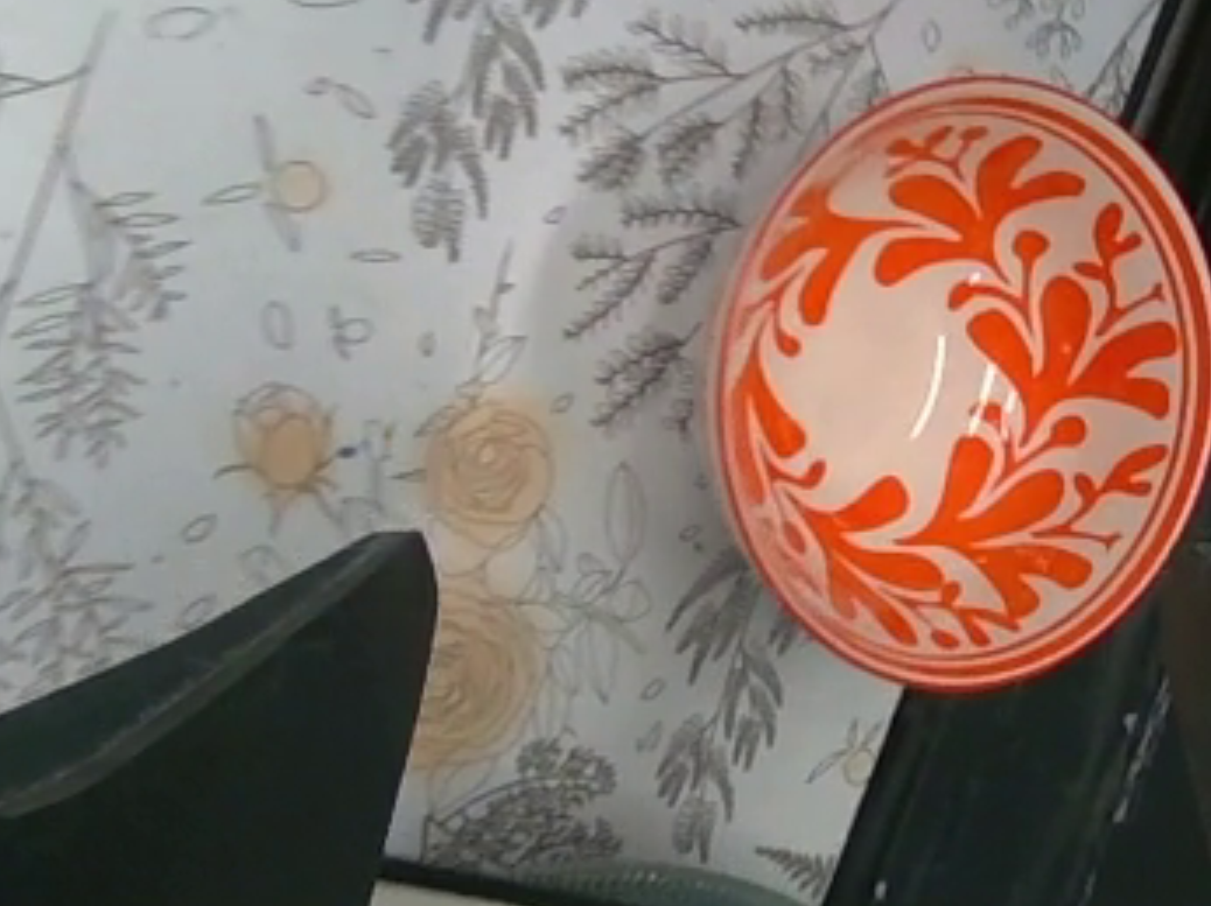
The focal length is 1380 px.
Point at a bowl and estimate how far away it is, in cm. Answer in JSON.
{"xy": [960, 400], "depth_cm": 30.6}
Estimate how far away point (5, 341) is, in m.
0.23
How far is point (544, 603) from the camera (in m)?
0.28
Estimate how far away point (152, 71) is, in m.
0.24
